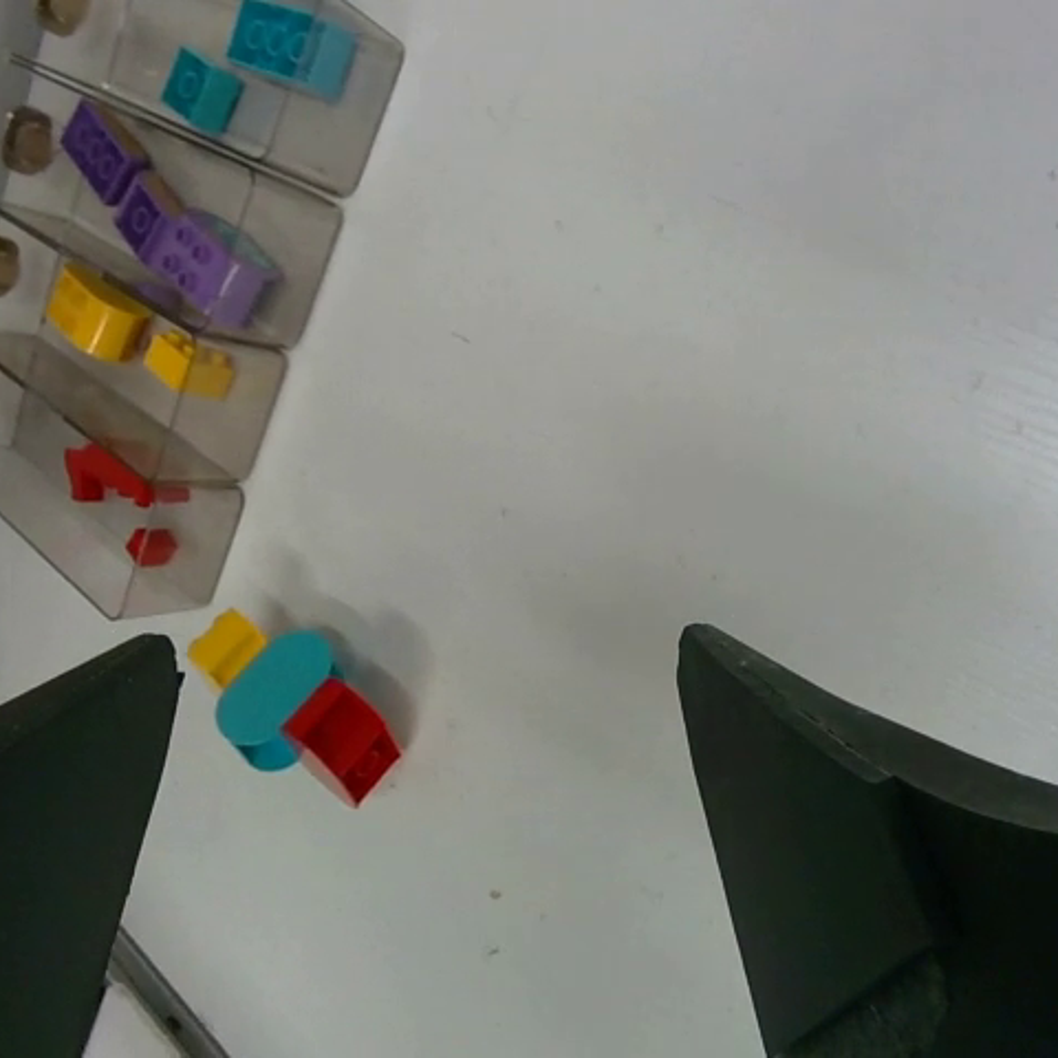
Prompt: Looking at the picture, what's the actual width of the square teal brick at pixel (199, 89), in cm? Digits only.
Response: 3.9

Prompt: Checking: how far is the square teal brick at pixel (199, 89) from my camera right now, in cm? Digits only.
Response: 45.1

